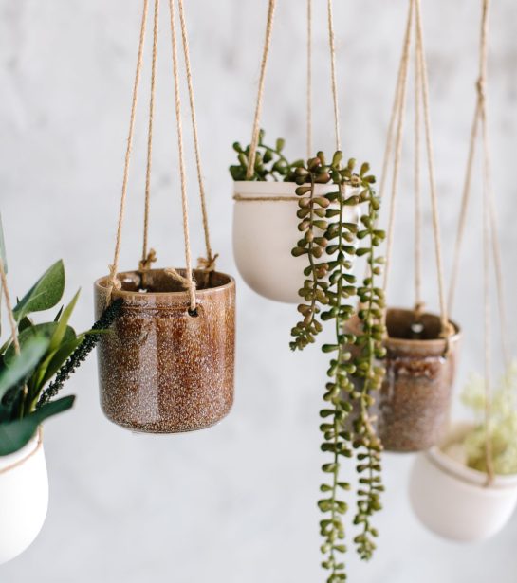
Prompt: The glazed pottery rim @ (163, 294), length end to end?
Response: 4.7 in end to end.

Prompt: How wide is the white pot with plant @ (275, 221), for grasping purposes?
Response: Around 4.5 in across.

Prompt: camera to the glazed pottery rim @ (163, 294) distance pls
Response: Estimated at 29.5 in.

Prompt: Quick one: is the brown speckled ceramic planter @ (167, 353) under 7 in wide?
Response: yes

